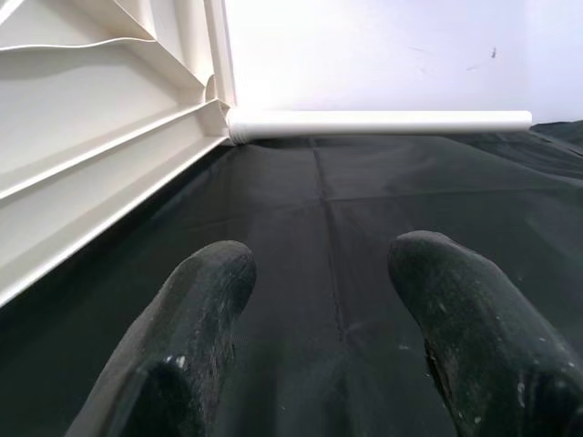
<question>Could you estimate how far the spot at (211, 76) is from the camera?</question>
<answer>471 millimetres</answer>
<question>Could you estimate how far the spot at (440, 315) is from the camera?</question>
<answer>75 millimetres</answer>
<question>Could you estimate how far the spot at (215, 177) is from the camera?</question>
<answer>368 millimetres</answer>
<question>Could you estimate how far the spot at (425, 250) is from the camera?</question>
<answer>85 millimetres</answer>
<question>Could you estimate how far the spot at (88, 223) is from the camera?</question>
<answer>252 millimetres</answer>
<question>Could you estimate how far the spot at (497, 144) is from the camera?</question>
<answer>486 millimetres</answer>
